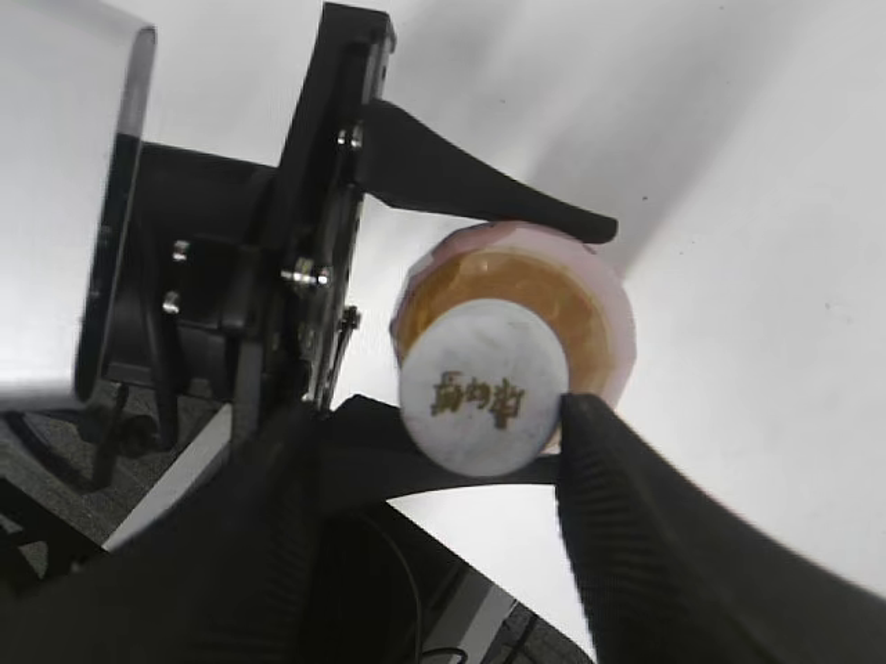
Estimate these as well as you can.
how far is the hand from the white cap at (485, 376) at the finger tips around 16 millimetres
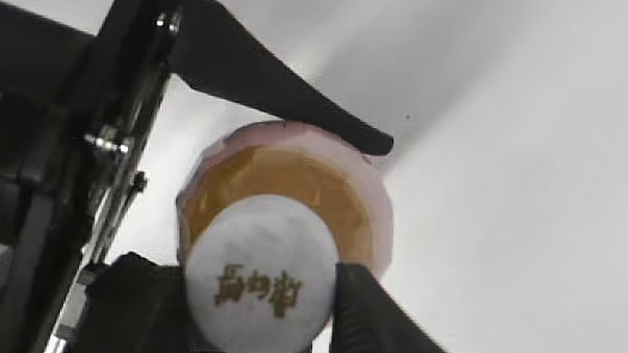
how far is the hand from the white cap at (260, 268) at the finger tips around 16 millimetres
